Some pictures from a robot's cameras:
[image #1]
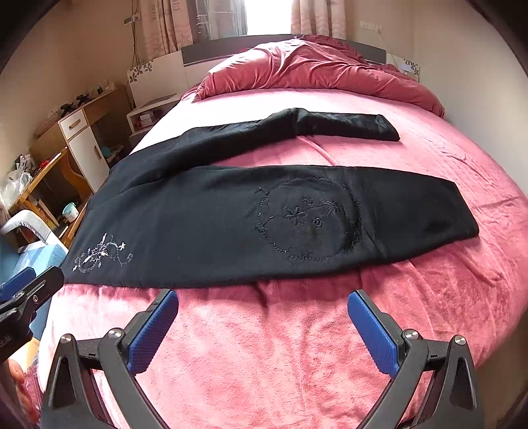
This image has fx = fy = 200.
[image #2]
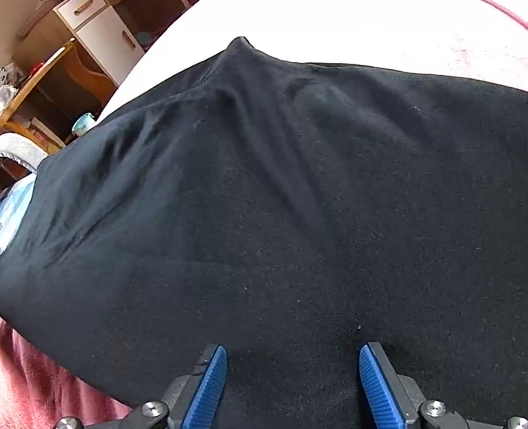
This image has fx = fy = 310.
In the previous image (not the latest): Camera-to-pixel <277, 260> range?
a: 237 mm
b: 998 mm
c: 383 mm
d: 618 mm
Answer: a: 237 mm
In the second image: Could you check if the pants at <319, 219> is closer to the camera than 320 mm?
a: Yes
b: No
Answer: a: Yes
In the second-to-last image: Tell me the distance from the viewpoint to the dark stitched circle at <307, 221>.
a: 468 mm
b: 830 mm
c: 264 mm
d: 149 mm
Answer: c: 264 mm
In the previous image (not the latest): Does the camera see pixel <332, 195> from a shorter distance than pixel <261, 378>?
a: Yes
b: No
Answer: b: No
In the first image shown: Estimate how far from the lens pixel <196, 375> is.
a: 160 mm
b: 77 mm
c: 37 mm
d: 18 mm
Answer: a: 160 mm
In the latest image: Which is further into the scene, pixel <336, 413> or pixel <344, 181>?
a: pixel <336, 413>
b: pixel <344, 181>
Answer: b: pixel <344, 181>
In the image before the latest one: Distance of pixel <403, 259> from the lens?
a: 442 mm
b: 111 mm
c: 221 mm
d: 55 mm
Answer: c: 221 mm
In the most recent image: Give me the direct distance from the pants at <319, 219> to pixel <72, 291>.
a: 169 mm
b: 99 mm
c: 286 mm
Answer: a: 169 mm
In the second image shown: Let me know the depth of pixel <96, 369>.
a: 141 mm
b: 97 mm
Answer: a: 141 mm
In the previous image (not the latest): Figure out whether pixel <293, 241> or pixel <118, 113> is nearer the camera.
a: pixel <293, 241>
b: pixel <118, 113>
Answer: a: pixel <293, 241>
